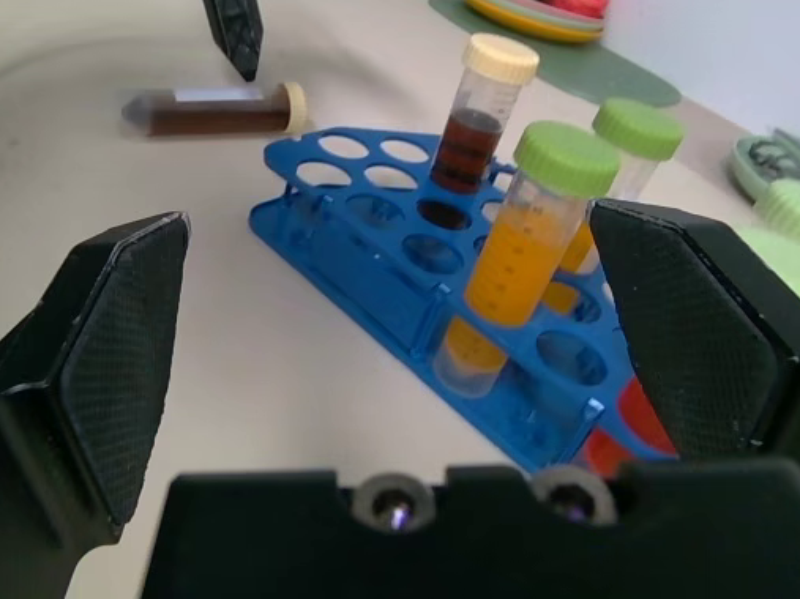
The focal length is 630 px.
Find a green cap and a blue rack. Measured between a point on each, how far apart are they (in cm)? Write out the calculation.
Green cap: at (573, 164), depth ≈ 21.2 cm
Blue rack: at (352, 229), depth ≈ 27.7 cm
Offset in the image plane ≈ 7.7 cm
Depth offset = 27.7 − 21.2 = 6.5 cm
Distance = √(offset in the image plane² + depth offset²) = √(7.7² + 6.5²) = 10.1 cm
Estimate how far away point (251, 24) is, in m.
0.37
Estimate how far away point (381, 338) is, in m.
0.28
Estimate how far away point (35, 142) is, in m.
0.34
